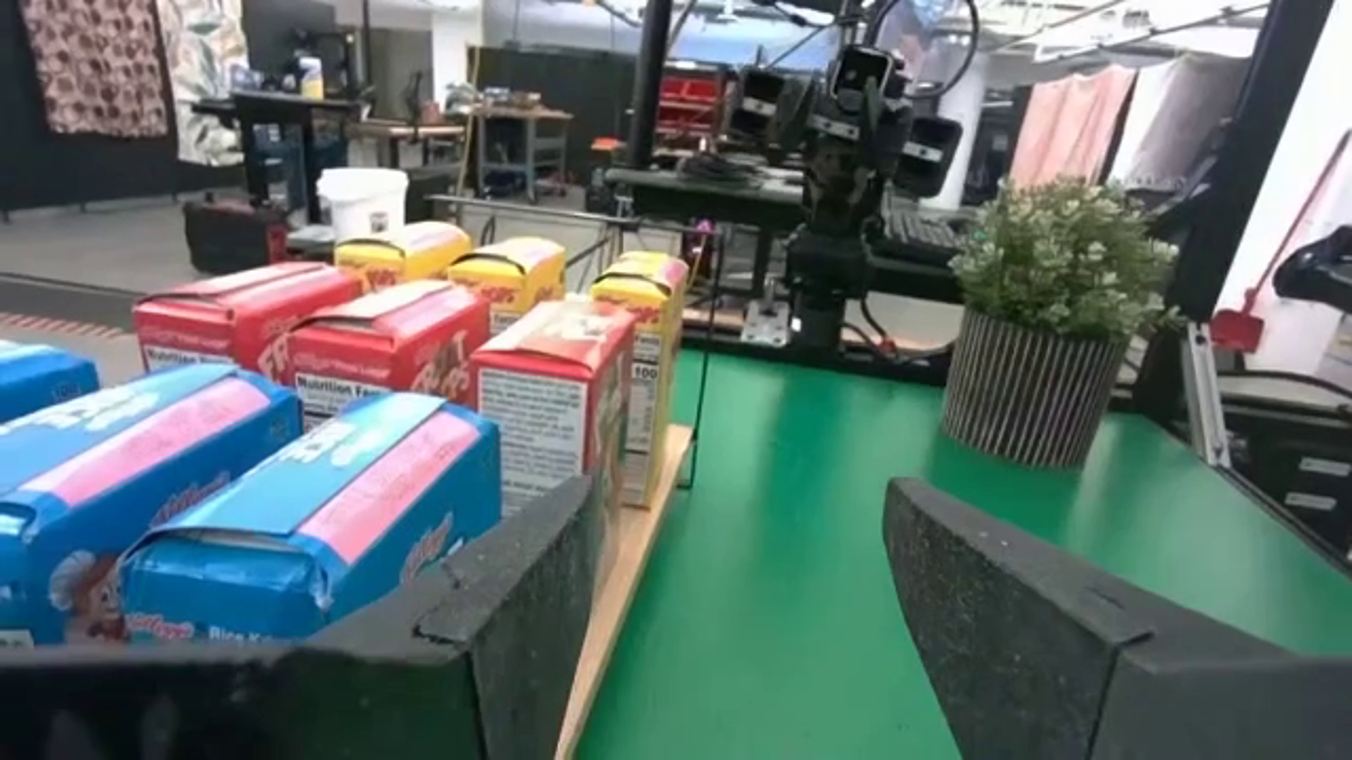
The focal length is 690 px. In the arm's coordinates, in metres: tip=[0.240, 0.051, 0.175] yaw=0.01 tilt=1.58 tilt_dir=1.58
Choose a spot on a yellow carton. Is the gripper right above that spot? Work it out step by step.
Yellow carton: pixel (641, 283)
Spot straight below the gripper: below the image
Offset right in the image: about -0.029 m
Offset up in the image: about 0.229 m
Image right, in the arm's axes = (cos(yaw), sin(yaw)) = (cos(0.01), sin(0.01)) = (1.000, 0.010)
Image up, in the arm's axes = (-sin(yaw), cos(yaw)) = (-0.010, 1.000)
Move = offset right * image right + offset up * image up = -0.029 * (1.000, 0.010) + 0.229 * (-0.010, 1.000) = (-0.031, 0.229) m
Goal = tip + move = (0.240, 0.051) + (-0.031, 0.229) = (0.209, 0.280) m
Length of the move = sqrt((-0.031)^2 + 0.229^2) = 0.231 m
Lined up (within 0.02 m)? 0.231 >= 0.02, so no
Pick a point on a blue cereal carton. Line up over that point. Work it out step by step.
Blue cereal carton: pixel (368, 499)
Spot straight below the gripper: below the image
Offset right in the image: about -0.070 m
Offset up in the image: about 0.020 m
Image right, in the arm's axes = (cos(yaw), sin(yaw)) = (cos(0.01), sin(0.01)) = (1.000, 0.010)
Image up, in the arm's axes = (-sin(yaw), cos(yaw)) = (-0.010, 1.000)
Move = offset right * image right + offset up * image up = -0.070 * (1.000, 0.010) + 0.020 * (-0.010, 1.000) = (-0.070, 0.019) m
Goal = tip + move = (0.240, 0.051) + (-0.070, 0.019) = (0.170, 0.070) m
Length of the move = sqrt((-0.070)^2 + 0.019^2) = 0.073 m
Lined up already (within 0.02 m)? 0.073 >= 0.02, so no
